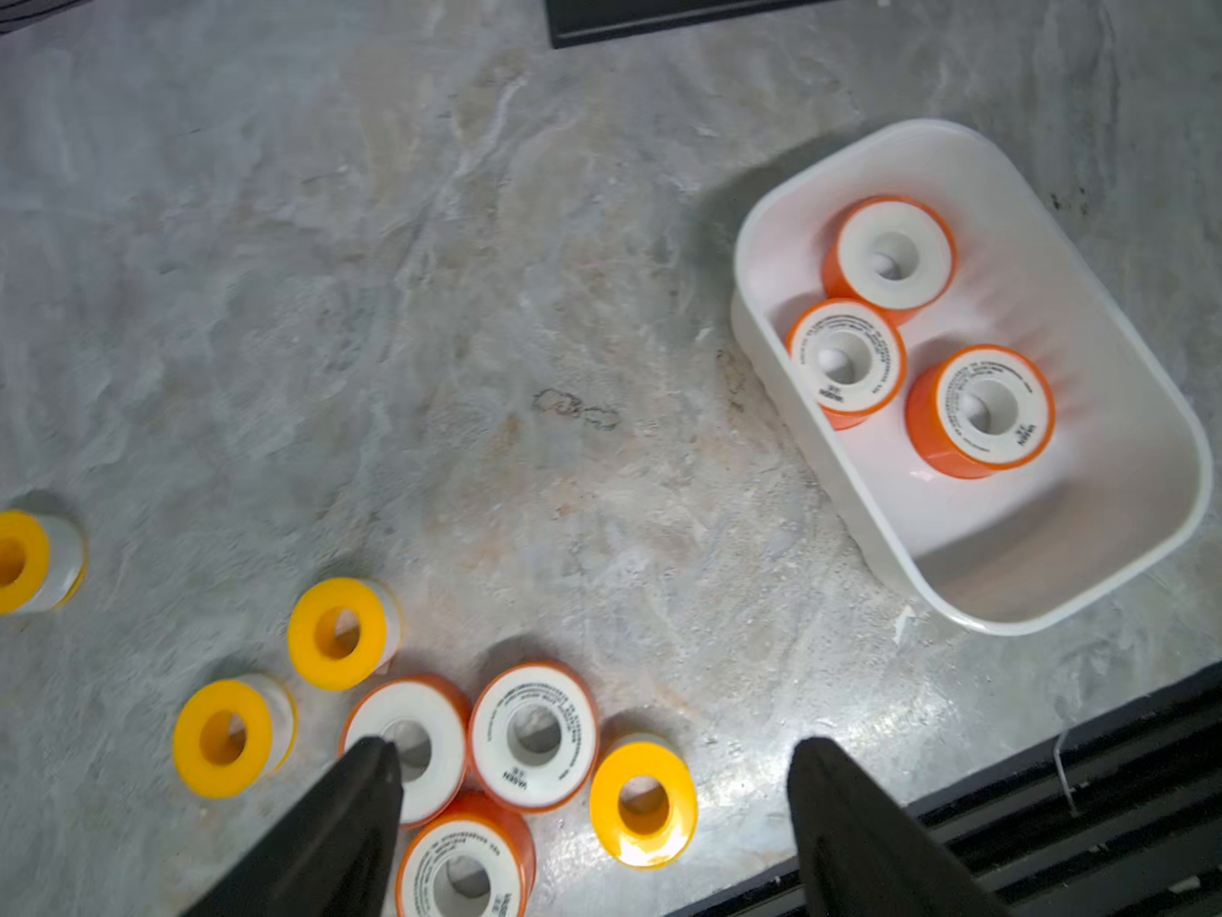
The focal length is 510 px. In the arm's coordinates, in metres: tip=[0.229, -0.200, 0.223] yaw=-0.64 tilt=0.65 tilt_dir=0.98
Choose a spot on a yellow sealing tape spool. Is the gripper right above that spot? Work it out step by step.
Yellow sealing tape spool: pixel (647, 832)
Spot straight below the gripper: (611, 624)
Error right in the image ≈ 0.019 m
Error up in the image ≈ -0.101 m
Image right, in the arm's axes = (cos(yaw), sin(yaw)) = (cos(-0.64), sin(-0.64)) = (0.802, -0.597)
Image up, in the arm's axes = (-sin(yaw), cos(yaw)) = (0.597, 0.802)
Move = error right × image right + error up × image up = 0.019 × (0.802, -0.597) + (-0.101) × (0.597, 0.802) = (-0.045, -0.092) m
Target = tip + move = (0.229, -0.200) + (-0.045, -0.092) = (0.184, -0.292) m
Distance to move = √((-0.045)² + (-0.092)²) = 0.102 m
Lined up (within 0.02 m)? 0.102 ≥ 0.02, so no
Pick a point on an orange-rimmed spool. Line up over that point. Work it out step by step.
Orange-rimmed spool: pixel (978, 406)
Spot straight below the gripper: (611, 624)
Error right in the image ≈ 0.232 m
Error up in the image ≈ 0.123 m
Image right, in the arm's axes = (cos(yaw), sin(yaw)) = (cos(-0.64), sin(-0.64)) = (0.802, -0.597)
Image up, in the arm's axes = (-sin(yaw), cos(yaw)) = (0.597, 0.802)
Move = error right × image right + error up × image up = 0.232 × (0.802, -0.597) + 0.123 × (0.597, 0.802) = (0.259, -0.040) m
Target = tip + move = (0.229, -0.200) + (0.259, -0.040) = (0.488, -0.240) m
Distance to move = √(0.259² + (-0.040)²) = 0.262 m
Lined up already (within 0.02 m)? 0.262 ≥ 0.02, so no
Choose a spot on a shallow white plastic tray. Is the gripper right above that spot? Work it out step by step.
Shallow white plastic tray: pixel (1013, 545)
Spot straight below the gripper: (611, 624)
Error right in the image ≈ 0.238 m
Error up in the image ≈ 0.042 m
Image right, in the arm's axes = (cos(yaw), sin(yaw)) = (cos(-0.64), sin(-0.64)) = (0.802, -0.597)
Image up, in the arm's axes = (-sin(yaw), cos(yaw)) = (0.597, 0.802)
Move = error right × image right + error up × image up = 0.238 × (0.802, -0.597) + 0.042 × (0.597, 0.802) = (0.216, -0.108) m
Target = tip + move = (0.229, -0.200) + (0.216, -0.108) = (0.445, -0.308) m
Distance to move = √(0.216² + (-0.108)²) = 0.241 m
Lined up (within 0.02 m)? 0.241 ≥ 0.02, so no
